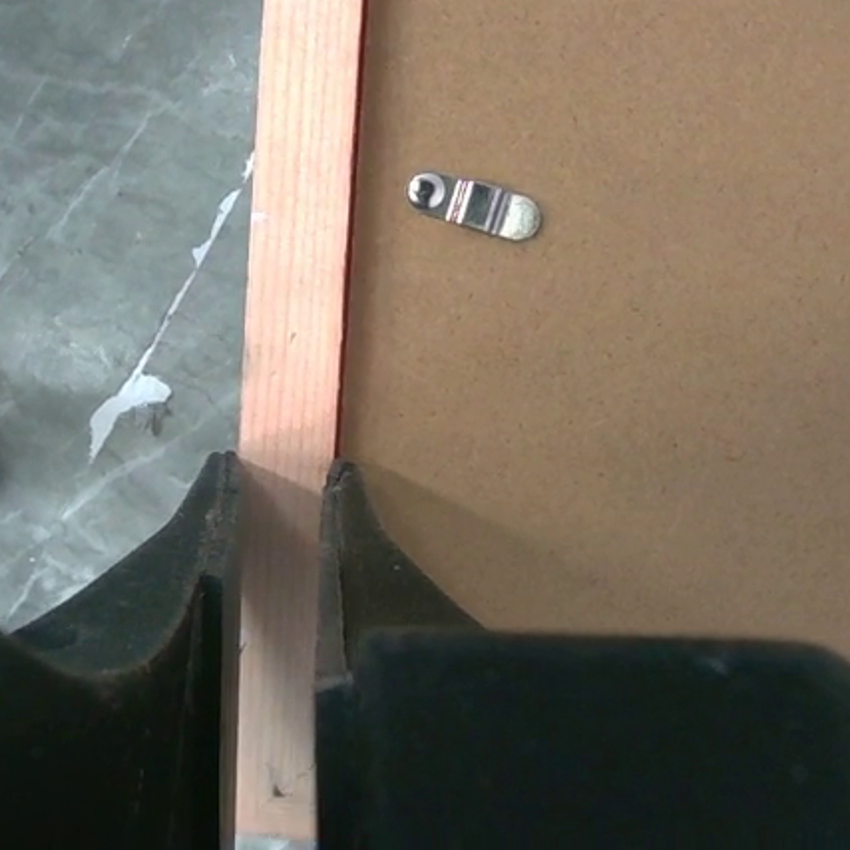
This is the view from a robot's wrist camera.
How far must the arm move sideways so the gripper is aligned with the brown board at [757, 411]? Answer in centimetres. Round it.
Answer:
8 cm to the right
